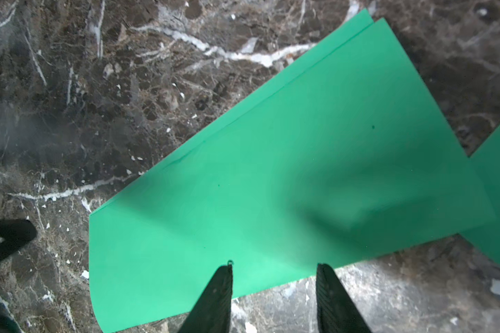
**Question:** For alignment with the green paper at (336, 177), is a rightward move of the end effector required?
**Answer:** Yes

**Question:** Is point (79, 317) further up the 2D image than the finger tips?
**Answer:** No

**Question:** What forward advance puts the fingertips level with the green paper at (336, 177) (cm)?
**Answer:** 4.1

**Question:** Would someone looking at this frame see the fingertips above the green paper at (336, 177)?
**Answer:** No

